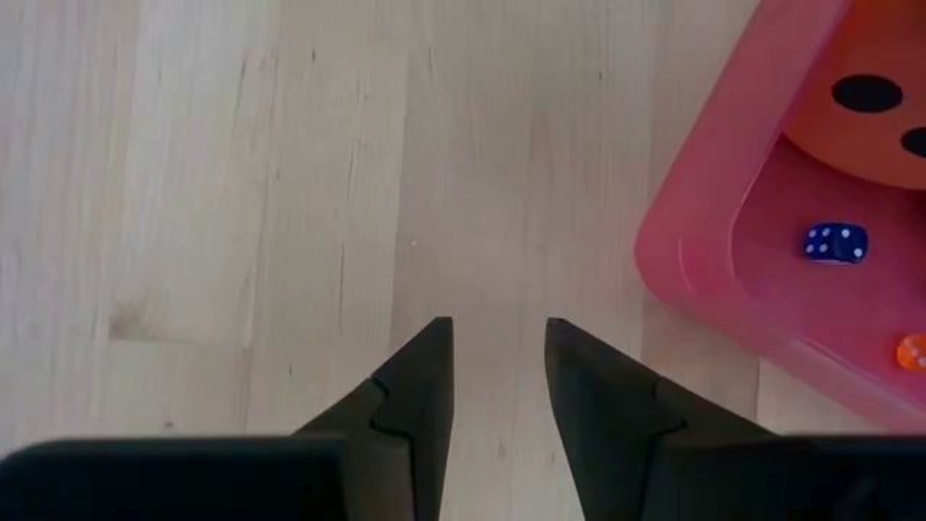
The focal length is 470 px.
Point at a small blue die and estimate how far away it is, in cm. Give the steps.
Location: (837, 242)
Opposite edges: (835, 223), (835, 262)
Size in the image = 262 - 223 = 39 px
Actual size ≈ 1.4 cm
Distance from the camera = focal length · actual size / size in the image = 470 · 1.4 / 39 = 16.9 cm
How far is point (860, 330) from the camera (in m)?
0.182
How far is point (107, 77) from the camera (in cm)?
16.0
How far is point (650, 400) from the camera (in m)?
0.067
